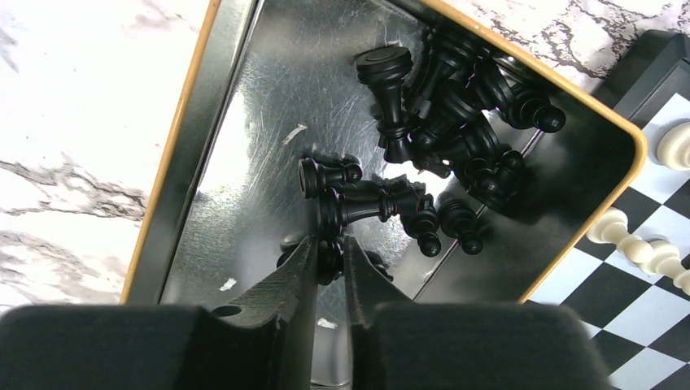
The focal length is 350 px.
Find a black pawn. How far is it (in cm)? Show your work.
Position in the image: (320, 176)
Edge pixels: (299, 177), (361, 177)
Apparent size = 361 - 299 = 62 px
Actual size ≈ 2.4 cm
Depth = focal length · actual size / apparent size = 350 · 2.4 / 62 = 13.5 cm
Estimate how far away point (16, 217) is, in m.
0.149
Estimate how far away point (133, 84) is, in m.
0.125
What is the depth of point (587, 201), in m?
0.104
